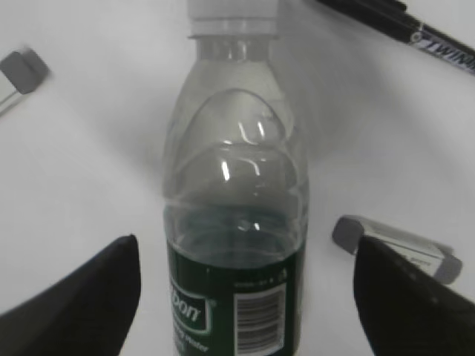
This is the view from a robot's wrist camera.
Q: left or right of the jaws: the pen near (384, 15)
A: right
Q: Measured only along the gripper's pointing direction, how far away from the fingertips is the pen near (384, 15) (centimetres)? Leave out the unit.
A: 6.1
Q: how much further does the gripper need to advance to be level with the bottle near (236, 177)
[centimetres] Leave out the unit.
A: 1.6
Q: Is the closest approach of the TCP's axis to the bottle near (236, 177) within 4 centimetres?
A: Yep
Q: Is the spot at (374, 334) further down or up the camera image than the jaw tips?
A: Down
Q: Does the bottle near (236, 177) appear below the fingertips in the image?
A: Nope
